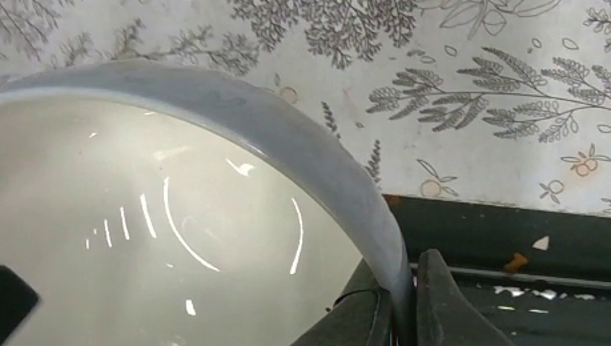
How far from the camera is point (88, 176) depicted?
161mm

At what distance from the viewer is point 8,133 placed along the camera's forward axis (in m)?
0.137

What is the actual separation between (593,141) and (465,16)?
0.239 ft

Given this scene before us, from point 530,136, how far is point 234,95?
154 millimetres

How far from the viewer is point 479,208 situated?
23.7cm

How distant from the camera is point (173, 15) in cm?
26.5

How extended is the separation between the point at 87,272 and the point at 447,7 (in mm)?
162

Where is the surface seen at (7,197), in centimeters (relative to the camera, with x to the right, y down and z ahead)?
(-7.1, 0.6, 15.3)

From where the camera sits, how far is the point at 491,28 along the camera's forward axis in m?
0.225

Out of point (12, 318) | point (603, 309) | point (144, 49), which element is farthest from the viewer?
point (144, 49)

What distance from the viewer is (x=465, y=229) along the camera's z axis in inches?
9.50

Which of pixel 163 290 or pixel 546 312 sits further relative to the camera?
pixel 546 312

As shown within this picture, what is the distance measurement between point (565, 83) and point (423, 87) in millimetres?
57

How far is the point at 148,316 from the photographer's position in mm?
176

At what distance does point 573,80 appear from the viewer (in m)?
0.217

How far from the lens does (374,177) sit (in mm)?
247

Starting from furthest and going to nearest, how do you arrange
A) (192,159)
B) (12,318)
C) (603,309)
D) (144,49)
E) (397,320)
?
(144,49) > (603,309) > (192,159) > (12,318) > (397,320)

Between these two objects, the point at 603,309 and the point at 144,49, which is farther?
the point at 144,49

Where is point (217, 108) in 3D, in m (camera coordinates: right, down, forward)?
(-0.015, -0.011, 0.107)

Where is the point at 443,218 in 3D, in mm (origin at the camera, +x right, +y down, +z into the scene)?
(60, 20, 243)

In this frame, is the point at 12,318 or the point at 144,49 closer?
the point at 12,318
